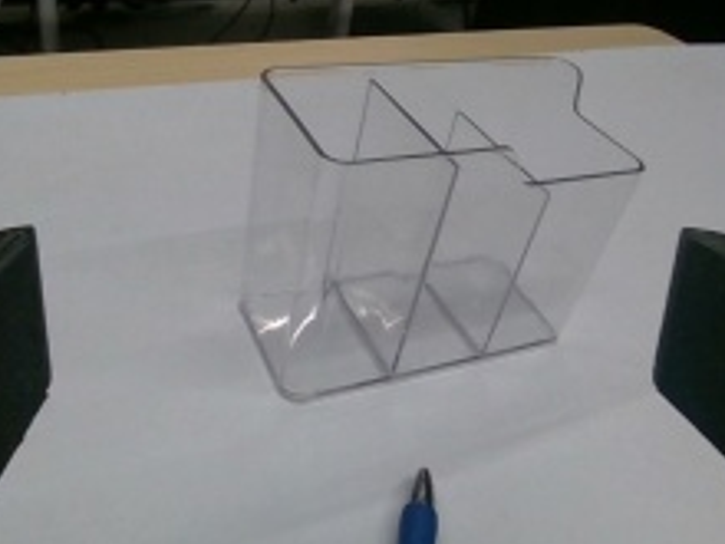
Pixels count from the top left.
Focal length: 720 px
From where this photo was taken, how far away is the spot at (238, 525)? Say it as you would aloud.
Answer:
twenty-two centimetres
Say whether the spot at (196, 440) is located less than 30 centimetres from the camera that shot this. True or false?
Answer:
true
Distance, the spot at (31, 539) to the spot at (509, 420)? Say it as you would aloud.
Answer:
seventeen centimetres
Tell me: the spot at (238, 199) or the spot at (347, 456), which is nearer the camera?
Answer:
the spot at (347, 456)
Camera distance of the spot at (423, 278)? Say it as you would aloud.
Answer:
twenty-four centimetres
